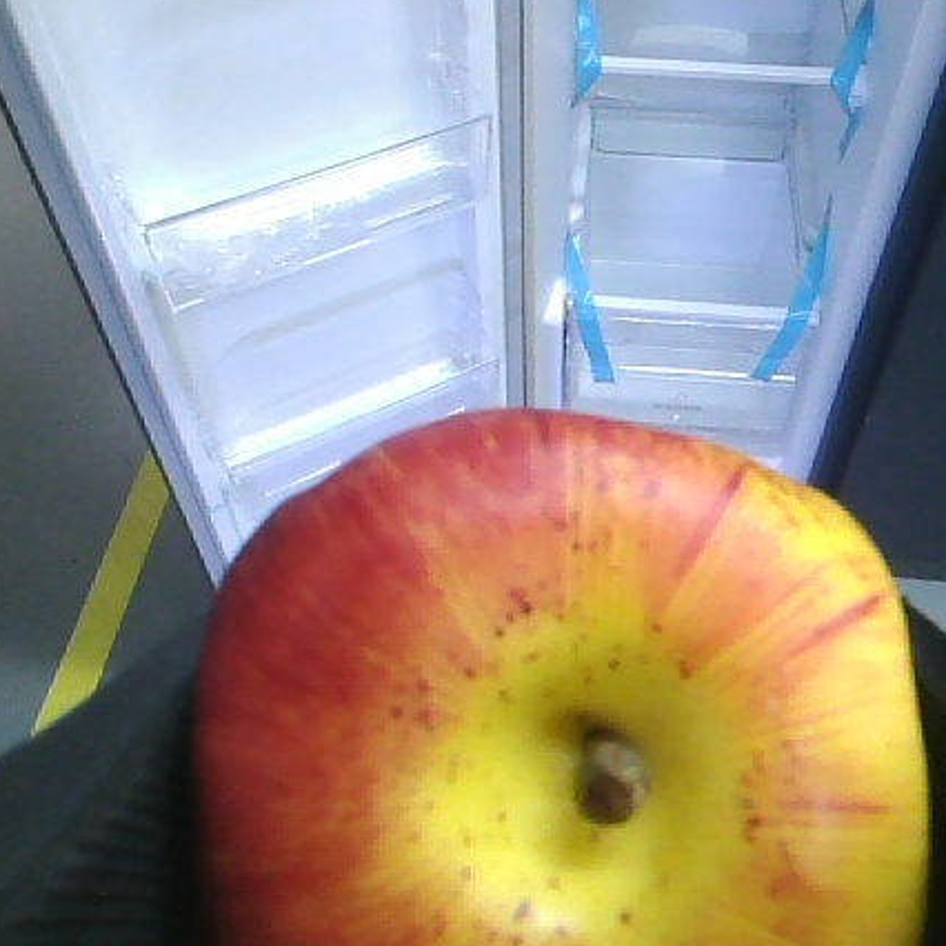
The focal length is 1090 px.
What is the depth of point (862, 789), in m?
0.087
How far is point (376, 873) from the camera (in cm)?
8.4
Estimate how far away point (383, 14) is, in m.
0.810
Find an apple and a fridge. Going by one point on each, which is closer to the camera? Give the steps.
Apple: pixel (556, 680), depth ≈ 9.1 cm
Fridge: pixel (387, 165), depth ≈ 88.3 cm
Depths: 9.1 < 88.3
Closer to the camera: apple
